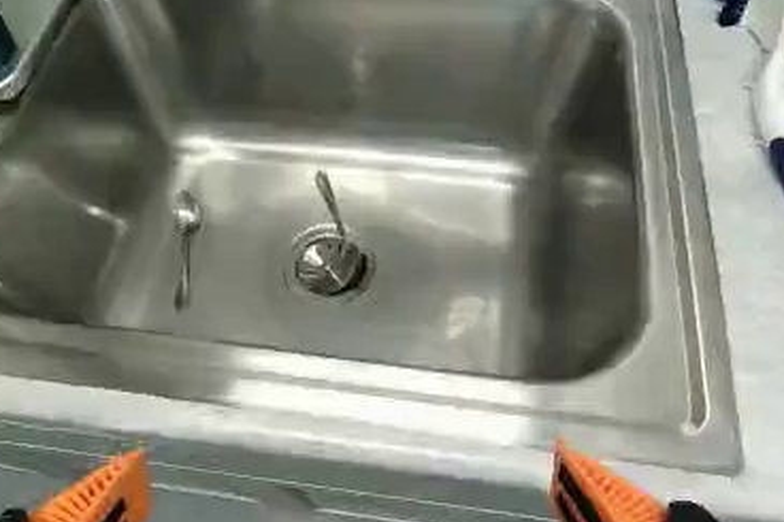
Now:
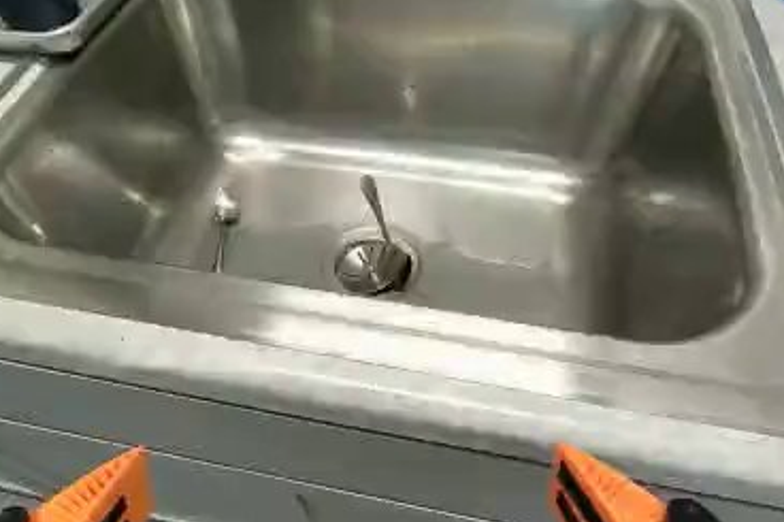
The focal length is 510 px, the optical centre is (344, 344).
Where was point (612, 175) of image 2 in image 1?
[552, 167]
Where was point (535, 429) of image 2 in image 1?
[460, 467]
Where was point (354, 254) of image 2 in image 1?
[313, 252]
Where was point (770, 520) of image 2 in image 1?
hidden
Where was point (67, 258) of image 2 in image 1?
[44, 329]
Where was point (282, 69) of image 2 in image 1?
[227, 70]
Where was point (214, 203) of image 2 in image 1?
[174, 212]
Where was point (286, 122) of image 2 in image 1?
[237, 120]
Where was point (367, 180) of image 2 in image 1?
[321, 176]
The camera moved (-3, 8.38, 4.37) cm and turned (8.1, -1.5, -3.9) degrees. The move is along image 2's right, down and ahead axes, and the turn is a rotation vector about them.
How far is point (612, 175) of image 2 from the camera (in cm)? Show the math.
In image 1: (552, 167)
Lens distortion: small
Corrected for the turn = (552, 167) rotated by (-8.1, 1.5, 3.9) degrees = (569, 257)
Shift in y = 257 − 175 = 82 px
Pixels from centre = 257 − 344 = -87 px
Depth = (focal length × move down − pixels from centre × move ahead) / shift = (510 × 8.38 − (-87) × 4.37) / 82 = (4273.8 − (-380.19)) / 82 = 4653.99 / 82 = 56.8 cm
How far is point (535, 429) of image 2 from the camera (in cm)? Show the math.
In image 1: (460, 467)
Lens distortion: small
Corrected for the turn = (460, 467) rotated by (-8.1, 1.5, 3.9) degrees = (468, 556)
Shift in y = 556 − 429 = 127 px
Pixels from centre = 556 − 344 = 212 px
Depth = (focal length × move down − pixels from centre × move ahead) / shift = (510 × 8.38 − 212 × 4.37) / 127 = (4273.8 − 926.44) / 127 = 3347.36 / 127 = 26.4 cm
